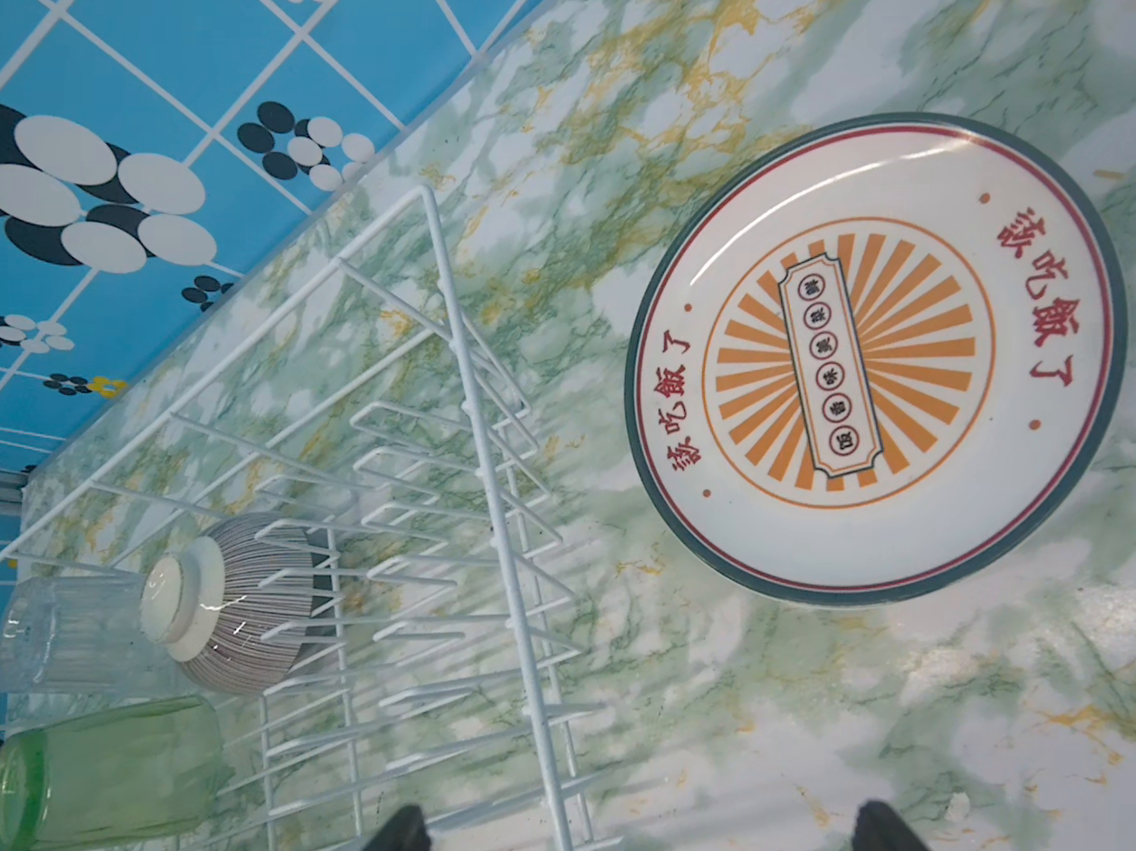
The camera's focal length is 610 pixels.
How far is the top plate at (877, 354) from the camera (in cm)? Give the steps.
Physical size ≈ 17.6 cm
Opposite edges: (718, 194), (1035, 524)
Size in pixels = √((1035 − 718)² + (524 − 194)²) = 458 px
Depth = focal length × physical size ÷ size in pixels = 610 × 17.6 ÷ 458 = 23.4 cm
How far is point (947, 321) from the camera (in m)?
0.226
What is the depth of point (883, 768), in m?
0.237
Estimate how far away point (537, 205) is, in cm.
38.0
